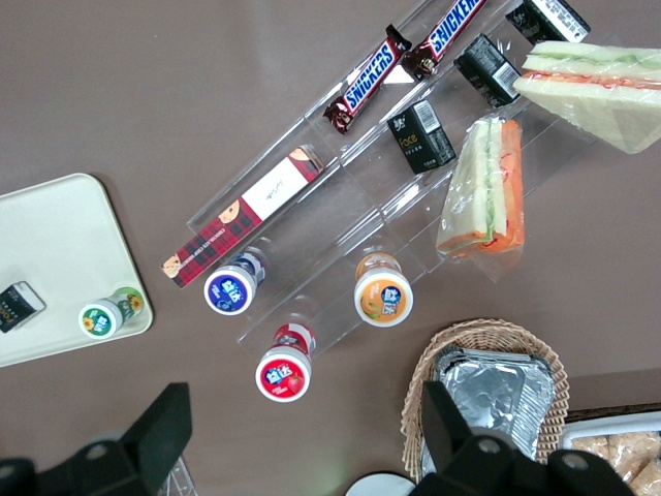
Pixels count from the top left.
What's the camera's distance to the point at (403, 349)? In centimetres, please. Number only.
63.5
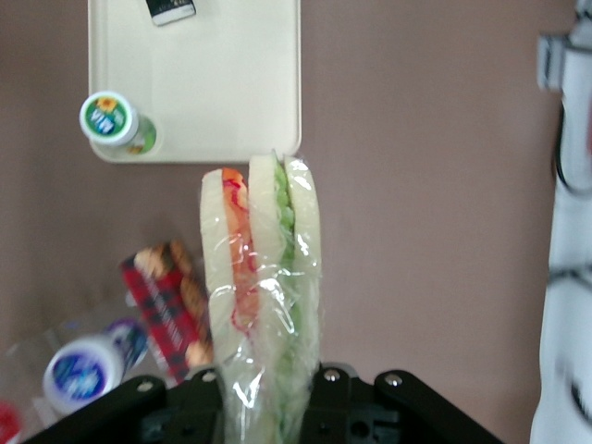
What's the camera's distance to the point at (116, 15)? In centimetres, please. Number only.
45.1
